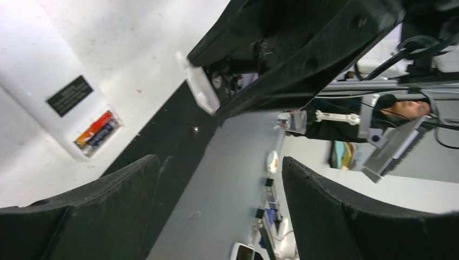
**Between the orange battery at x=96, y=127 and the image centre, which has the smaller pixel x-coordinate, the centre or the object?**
the object

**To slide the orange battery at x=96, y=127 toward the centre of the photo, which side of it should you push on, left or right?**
left

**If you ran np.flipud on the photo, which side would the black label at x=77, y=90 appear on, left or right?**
left

